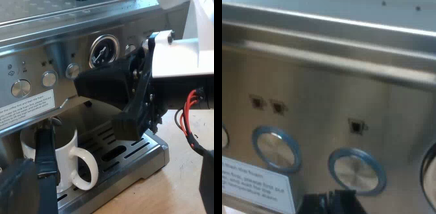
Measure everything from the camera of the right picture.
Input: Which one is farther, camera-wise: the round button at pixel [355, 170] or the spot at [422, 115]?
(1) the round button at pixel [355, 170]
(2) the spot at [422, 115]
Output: (1) the round button at pixel [355, 170]
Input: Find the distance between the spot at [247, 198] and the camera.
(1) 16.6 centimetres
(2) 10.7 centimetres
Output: (1) 16.6 centimetres
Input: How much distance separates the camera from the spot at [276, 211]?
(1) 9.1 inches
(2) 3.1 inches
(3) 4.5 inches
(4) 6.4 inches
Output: (4) 6.4 inches
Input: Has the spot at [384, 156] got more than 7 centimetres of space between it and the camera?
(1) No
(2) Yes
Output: (2) Yes
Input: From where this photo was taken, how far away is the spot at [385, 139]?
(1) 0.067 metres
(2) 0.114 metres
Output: (2) 0.114 metres
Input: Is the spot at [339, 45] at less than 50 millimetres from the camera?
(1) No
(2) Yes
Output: (1) No
